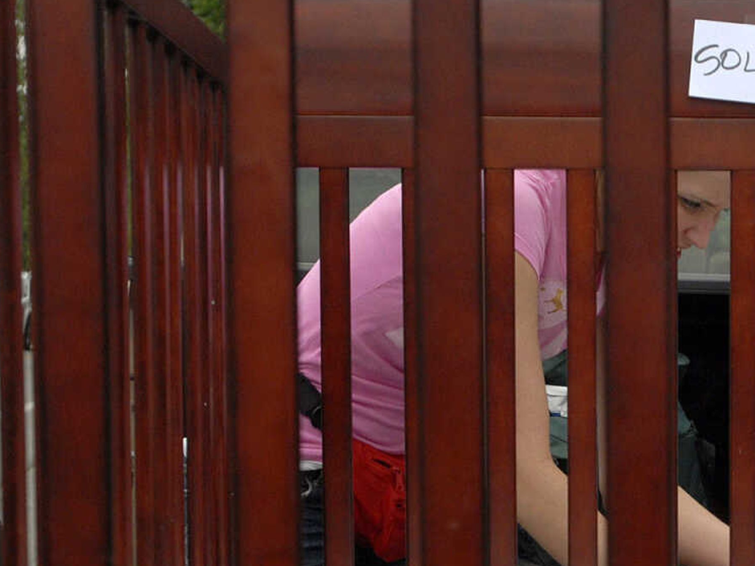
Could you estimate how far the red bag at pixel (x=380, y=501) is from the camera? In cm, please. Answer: 263.3 centimetres
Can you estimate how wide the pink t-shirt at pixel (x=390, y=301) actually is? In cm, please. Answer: 36.7 centimetres
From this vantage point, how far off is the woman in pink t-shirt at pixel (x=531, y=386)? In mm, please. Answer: 2371 millimetres
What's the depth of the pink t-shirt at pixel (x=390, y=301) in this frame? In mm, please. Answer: 2601 millimetres
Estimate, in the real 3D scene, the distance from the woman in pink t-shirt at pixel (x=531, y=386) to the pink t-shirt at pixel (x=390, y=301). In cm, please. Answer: 30.1 centimetres
